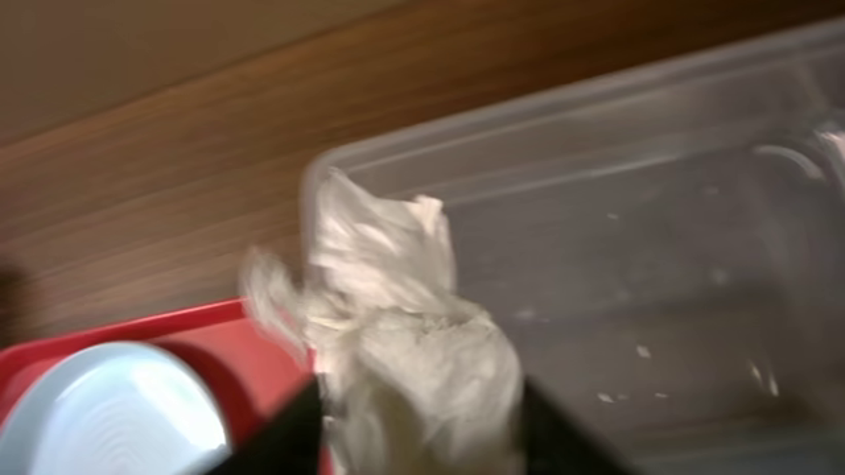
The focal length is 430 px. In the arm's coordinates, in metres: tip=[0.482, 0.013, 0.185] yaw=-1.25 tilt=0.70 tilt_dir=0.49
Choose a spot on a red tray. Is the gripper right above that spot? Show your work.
Red tray: at (254, 376)
Going straight down, the gripper lands at: (417, 393)
Error right in the picture ≈ -0.144 m
Error up in the picture ≈ -0.010 m (as if seen from straight overhead; perspective puts the point's pixel above the landing spot)
Picture right, in the arm's axes = (cos(yaw), sin(yaw)) = (cos(-1.25), sin(-1.25)) = (0.315, -0.949)
Picture up, in the arm's axes = (-sin(yaw), cos(yaw)) = (0.949, 0.315)
Move = error right · picture right + error up · picture up = -0.144 · (0.315, -0.949) + (-0.010) · (0.949, 0.315) = (-0.055, 0.134) m
Target = tip + move = (0.482, 0.013) + (-0.055, 0.134) = (0.427, 0.147) m
Length of the move = √((-0.055)² + 0.134²) = 0.145 m
Lined up (within 0.02 m)? 0.145 ≥ 0.02, so no
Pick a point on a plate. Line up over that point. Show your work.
Plate: at (119, 414)
Going straight down, the gripper lands at: (417, 393)
Error right in the picture ≈ -0.244 m
Error up in the picture ≈ -0.039 m
Picture right, in the arm's axes = (cos(yaw), sin(yaw)) = (cos(-1.25), sin(-1.25)) = (0.315, -0.949)
Picture up, in the arm's axes = (-sin(yaw), cos(yaw)) = (0.949, 0.315)
Move = error right · picture right + error up · picture up = -0.244 · (0.315, -0.949) + (-0.039) · (0.949, 0.315) = (-0.114, 0.219) m
Target = tip + move = (0.482, 0.013) + (-0.114, 0.219) = (0.368, 0.232) m
Length of the move = √((-0.114)² + 0.219²) = 0.247 m
Lined up before the move (within 0.02 m)? 0.247 ≥ 0.02, so no
